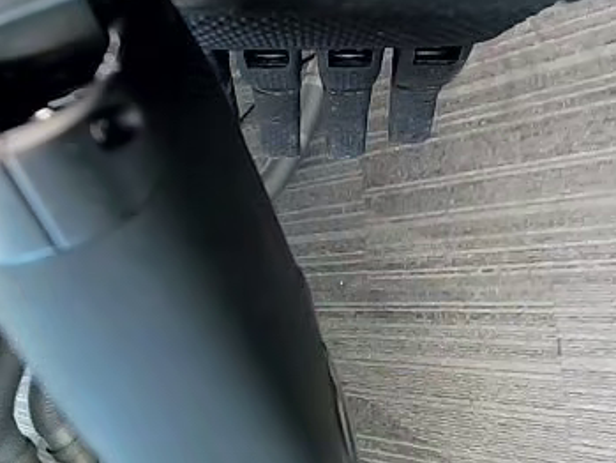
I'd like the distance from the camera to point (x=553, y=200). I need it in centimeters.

Somewhere near 60.2 centimeters.

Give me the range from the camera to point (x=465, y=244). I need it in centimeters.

I'd estimate 66.7 centimeters.

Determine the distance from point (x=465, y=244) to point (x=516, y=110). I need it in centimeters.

Somewhere around 17.4 centimeters.

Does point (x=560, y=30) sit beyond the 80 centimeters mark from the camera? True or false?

false

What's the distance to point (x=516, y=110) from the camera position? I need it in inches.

That's 24.6 inches.

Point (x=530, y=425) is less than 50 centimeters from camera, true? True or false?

false

